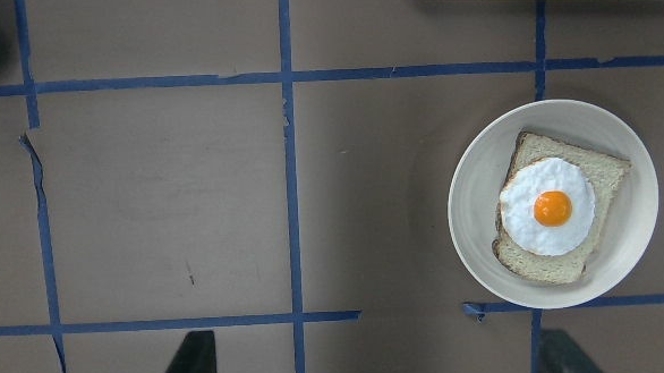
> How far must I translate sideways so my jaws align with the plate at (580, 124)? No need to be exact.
Something like 22cm to the right.
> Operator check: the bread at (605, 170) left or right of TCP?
From what I can see, right.
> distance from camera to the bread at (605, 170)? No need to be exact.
Estimated at 49cm.
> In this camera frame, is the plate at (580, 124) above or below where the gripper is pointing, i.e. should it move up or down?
Looks like up.
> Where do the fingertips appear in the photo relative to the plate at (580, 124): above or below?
In the photo, the fingertips are below the plate at (580, 124).
